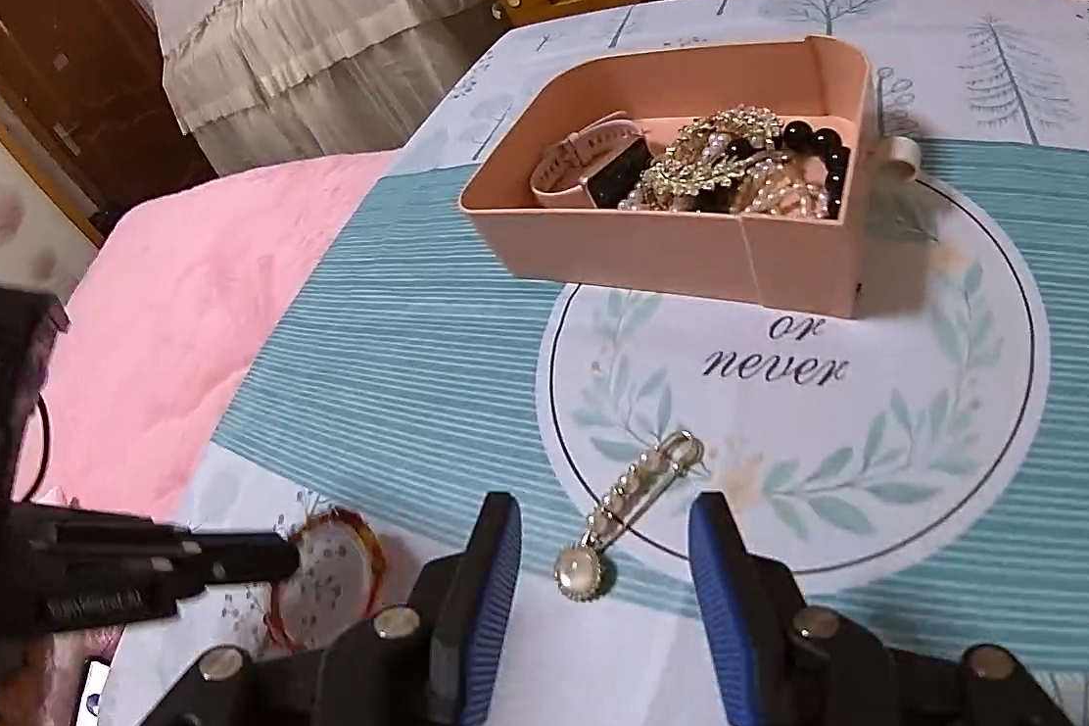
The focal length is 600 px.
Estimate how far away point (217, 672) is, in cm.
6.2
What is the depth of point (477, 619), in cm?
8.2
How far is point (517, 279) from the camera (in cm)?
29.2
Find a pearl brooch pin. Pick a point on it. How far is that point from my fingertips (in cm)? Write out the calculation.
Where the fingertips would meet: pixel (608, 517), depth ≈ 12.9 cm
Pearl brooch pin: pixel (622, 511), depth ≈ 20.1 cm
Ahead = object depth - fingertip depth = 20.1 - 12.9 = 7.2 cm
Right of the fingertips ≈ 0.5 cm
Down from the fingertips ≈ 1.8 cm
Total distance = sqrt(ahead^2 + right^2 + down^2) = sqrt(7.2^2 + 0.5^2 + 1.8^2) = 7.4 cm
